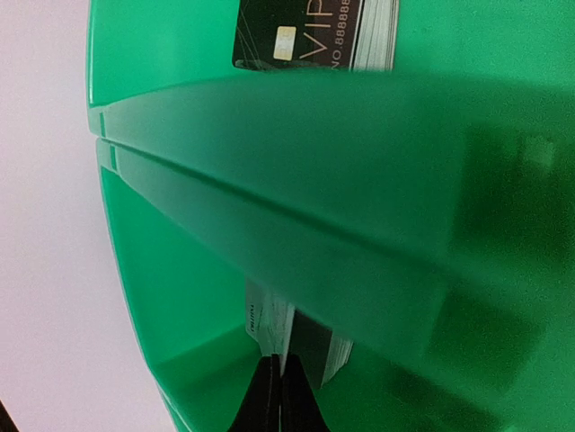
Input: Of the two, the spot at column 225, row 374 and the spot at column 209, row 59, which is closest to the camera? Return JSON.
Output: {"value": "spot at column 209, row 59"}
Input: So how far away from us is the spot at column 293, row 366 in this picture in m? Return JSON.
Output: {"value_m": 0.082}
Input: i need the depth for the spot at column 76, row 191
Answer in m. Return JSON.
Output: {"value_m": 0.269}
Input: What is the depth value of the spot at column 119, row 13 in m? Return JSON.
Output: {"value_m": 0.081}
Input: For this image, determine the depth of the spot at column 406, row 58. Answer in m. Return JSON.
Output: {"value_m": 0.080}
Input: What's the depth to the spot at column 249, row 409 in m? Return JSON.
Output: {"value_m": 0.063}
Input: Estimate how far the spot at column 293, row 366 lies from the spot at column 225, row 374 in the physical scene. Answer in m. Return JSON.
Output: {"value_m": 0.067}
